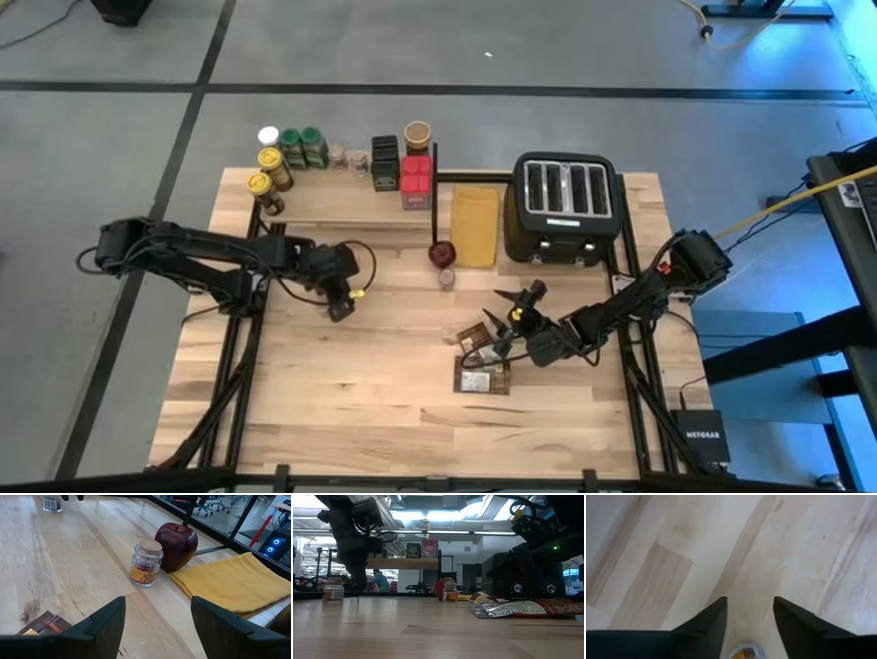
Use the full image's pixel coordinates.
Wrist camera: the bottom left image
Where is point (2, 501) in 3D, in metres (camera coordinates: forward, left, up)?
(0.343, 0.313, 0.164)

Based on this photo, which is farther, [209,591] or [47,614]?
[209,591]

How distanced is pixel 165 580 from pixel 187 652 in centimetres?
11.5

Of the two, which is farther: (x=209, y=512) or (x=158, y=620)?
(x=209, y=512)

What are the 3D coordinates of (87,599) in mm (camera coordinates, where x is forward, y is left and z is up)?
(191, 70, -27)

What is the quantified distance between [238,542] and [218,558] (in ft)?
0.328

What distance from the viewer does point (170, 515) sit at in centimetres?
52.5

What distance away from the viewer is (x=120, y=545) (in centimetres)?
30.8

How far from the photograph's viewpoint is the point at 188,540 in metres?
0.226

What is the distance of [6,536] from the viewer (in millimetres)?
253

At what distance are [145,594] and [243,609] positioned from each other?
0.140 meters

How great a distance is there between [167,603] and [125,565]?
95mm

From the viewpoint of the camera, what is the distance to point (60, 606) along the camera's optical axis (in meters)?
0.175

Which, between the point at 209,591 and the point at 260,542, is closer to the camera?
the point at 209,591

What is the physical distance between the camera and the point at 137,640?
0.538 feet

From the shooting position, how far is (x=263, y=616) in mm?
228

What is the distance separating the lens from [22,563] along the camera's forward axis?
0.704 feet
